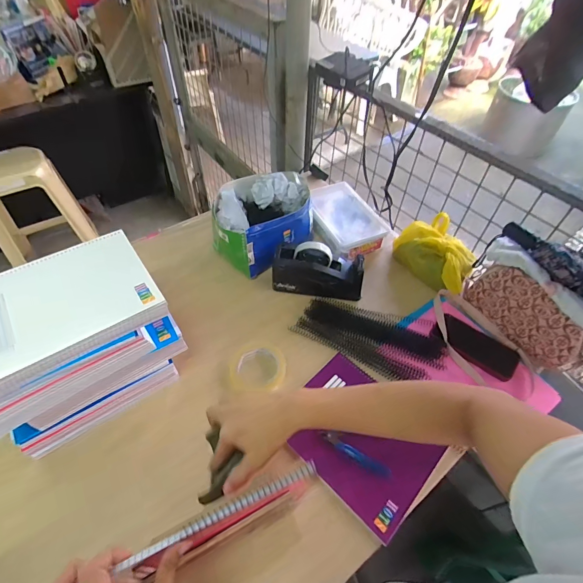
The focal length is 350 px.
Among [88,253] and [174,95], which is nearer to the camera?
[88,253]

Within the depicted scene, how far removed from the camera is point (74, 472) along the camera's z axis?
1.917 ft

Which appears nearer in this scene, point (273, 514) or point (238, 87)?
point (273, 514)

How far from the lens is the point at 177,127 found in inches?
80.57

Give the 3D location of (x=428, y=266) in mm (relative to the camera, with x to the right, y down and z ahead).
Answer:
(315, -57, 796)

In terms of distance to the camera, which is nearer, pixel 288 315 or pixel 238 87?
pixel 288 315

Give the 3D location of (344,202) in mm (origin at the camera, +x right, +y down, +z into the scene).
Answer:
(154, -257, 1006)

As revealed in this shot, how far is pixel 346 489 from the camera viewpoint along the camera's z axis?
0.549 m

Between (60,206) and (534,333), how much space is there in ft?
7.027

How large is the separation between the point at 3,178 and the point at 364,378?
6.410ft

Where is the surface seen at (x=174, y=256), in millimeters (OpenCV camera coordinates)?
(-290, -86, 863)

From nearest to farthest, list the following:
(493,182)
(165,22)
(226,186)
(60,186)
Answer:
(493,182) < (226,186) < (165,22) < (60,186)

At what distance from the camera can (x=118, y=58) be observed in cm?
185.4

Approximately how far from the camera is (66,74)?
1837mm

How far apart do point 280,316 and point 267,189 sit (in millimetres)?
310

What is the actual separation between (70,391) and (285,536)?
1.280 ft

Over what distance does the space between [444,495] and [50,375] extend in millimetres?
1110

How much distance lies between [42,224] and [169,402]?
7.115 feet

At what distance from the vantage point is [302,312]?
764 mm

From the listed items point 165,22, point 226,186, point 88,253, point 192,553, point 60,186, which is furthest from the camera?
point 60,186

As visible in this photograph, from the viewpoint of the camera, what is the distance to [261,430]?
39.3cm

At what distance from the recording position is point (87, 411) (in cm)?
58.3

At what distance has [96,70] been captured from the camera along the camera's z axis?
1865 mm
